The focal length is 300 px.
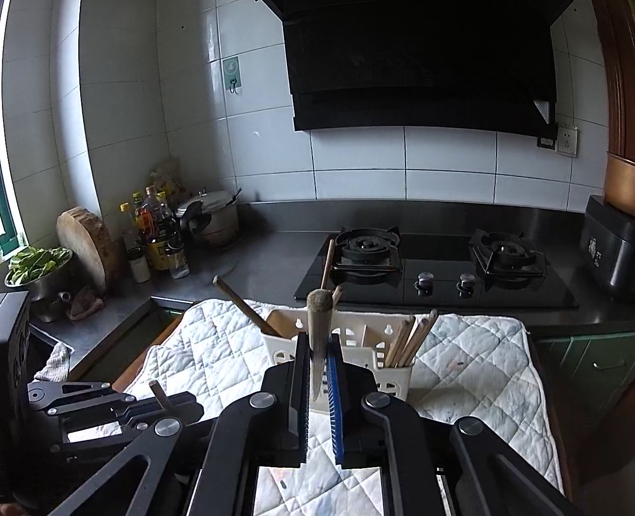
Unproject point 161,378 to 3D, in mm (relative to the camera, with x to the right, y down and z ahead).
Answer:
(-293, 225, 482)

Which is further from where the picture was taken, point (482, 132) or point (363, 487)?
point (482, 132)

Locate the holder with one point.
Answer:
(374, 345)

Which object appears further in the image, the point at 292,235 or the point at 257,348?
the point at 292,235

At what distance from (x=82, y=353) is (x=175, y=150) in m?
0.942

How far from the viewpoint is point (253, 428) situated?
65mm

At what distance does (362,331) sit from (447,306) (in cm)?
34.9

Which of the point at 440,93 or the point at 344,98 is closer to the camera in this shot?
the point at 440,93

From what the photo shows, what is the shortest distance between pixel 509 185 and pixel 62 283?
5.102ft

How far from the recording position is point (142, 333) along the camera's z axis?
0.770 m

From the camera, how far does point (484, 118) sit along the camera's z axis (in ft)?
2.554

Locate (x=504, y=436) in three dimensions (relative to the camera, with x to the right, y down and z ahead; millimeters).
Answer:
(262, 245, 308)

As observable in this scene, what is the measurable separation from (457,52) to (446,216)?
57.0 cm

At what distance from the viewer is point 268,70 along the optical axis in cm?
94.7

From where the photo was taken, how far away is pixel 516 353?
0.443 metres

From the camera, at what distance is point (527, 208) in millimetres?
892

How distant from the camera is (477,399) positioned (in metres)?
0.383

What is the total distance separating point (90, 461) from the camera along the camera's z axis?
0.335 ft
